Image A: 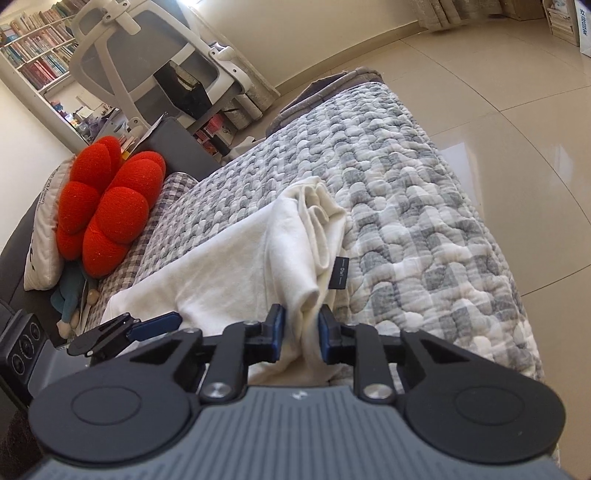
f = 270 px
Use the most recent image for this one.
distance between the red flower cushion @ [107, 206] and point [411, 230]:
61.0 cm
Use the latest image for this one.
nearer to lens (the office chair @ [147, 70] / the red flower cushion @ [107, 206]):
the red flower cushion
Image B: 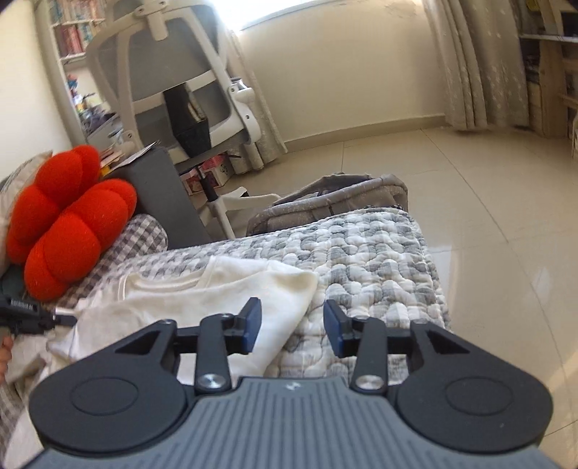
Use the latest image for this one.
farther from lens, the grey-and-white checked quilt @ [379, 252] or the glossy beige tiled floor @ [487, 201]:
the glossy beige tiled floor
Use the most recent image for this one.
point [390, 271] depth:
21.5 cm
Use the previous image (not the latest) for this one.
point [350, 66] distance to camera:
159.6 cm
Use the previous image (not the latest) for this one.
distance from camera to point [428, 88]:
96.7 cm
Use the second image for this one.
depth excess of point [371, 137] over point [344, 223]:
150.9 cm
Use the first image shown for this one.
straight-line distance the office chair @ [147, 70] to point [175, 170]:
46.4 cm
